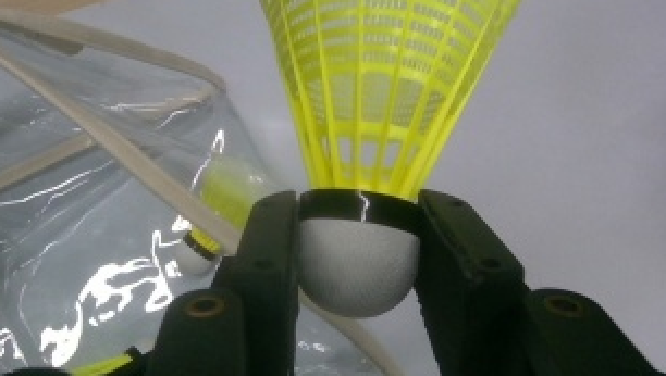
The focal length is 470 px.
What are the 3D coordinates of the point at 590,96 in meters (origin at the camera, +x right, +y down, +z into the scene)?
(0.241, -0.085, 0.455)

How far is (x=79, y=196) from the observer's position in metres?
0.326

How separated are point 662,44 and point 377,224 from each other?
53.3 cm

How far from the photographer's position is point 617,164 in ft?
1.446

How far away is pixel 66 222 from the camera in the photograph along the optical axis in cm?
32.0

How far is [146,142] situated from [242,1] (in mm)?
147

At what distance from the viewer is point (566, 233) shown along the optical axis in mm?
410

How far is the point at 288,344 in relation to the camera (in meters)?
0.076

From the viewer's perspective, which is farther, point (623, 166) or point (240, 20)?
point (623, 166)

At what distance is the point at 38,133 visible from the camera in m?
0.328

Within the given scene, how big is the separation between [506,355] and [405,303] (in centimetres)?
29.0

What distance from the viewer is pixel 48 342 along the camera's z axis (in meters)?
0.299

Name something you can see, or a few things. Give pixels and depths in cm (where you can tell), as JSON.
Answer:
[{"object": "bag", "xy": [68, 246], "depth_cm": 31.7}, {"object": "yellow skirt", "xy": [388, 51]}]

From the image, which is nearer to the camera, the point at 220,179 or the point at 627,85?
the point at 220,179

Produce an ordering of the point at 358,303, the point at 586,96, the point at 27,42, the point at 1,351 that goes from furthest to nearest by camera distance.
1. the point at 586,96
2. the point at 1,351
3. the point at 27,42
4. the point at 358,303

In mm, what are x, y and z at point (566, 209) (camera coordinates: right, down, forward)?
(202, 19, 416)

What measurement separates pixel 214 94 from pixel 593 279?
0.348 metres

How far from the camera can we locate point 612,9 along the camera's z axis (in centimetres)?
48.9
